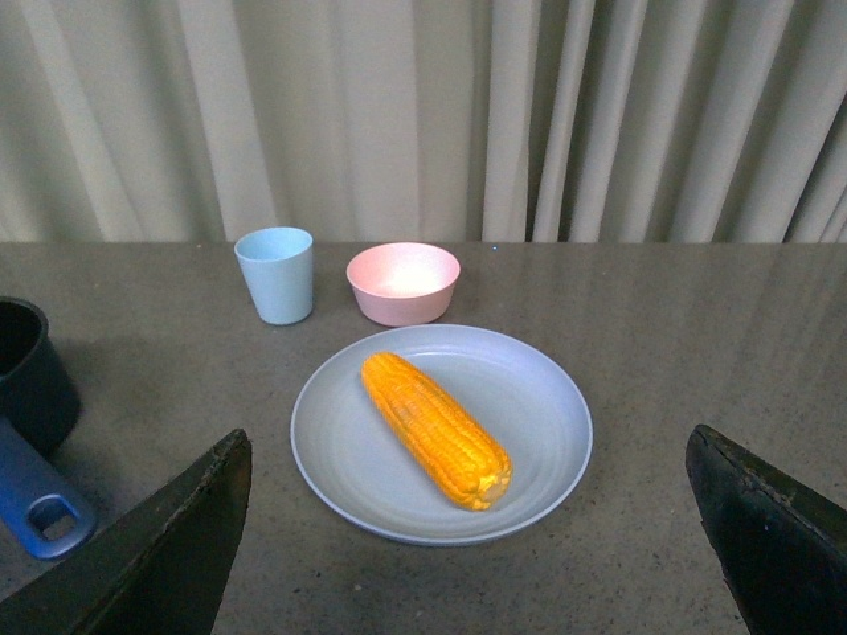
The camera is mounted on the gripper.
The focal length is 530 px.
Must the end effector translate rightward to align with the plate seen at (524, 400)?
yes
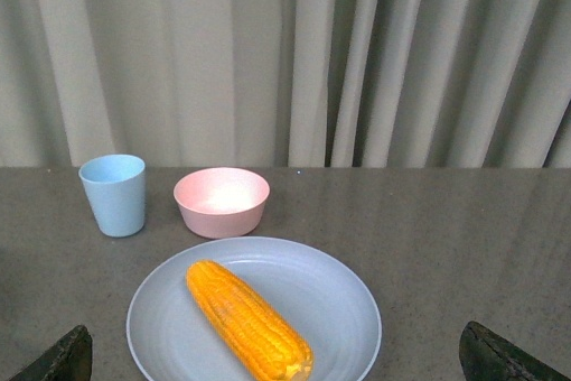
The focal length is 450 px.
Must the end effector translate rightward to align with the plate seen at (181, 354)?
no
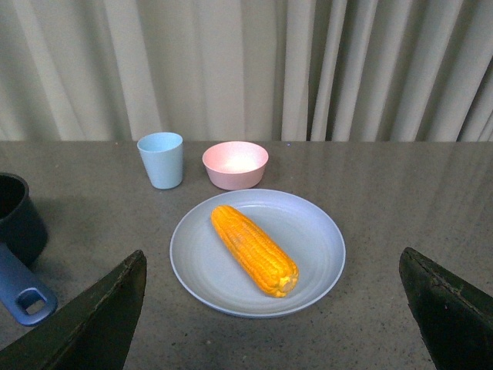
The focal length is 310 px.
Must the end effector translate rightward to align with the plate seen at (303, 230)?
yes
